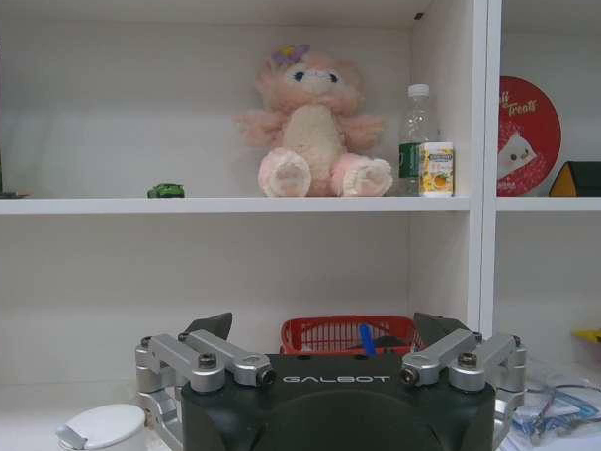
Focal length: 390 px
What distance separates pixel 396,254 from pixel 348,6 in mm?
They're about 459 mm apart.

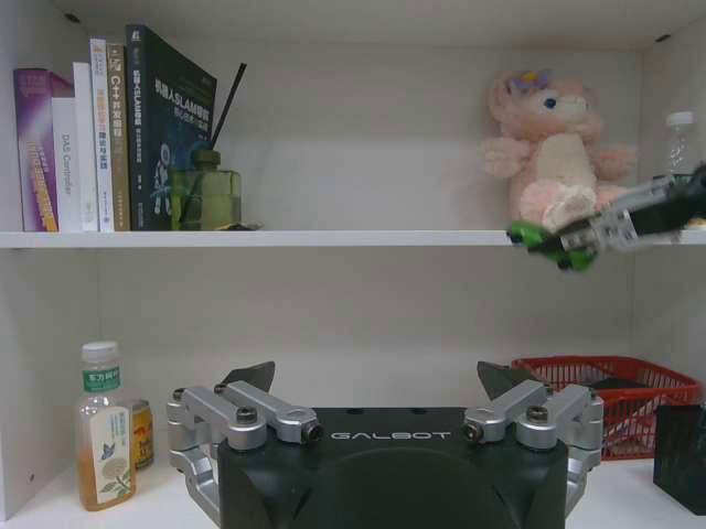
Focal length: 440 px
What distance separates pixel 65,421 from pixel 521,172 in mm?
They're about 793 mm apart.

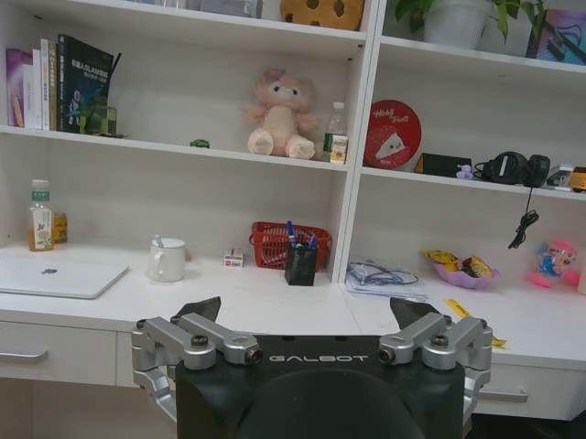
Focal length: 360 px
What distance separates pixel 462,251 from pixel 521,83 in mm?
They're about 595 mm apart.

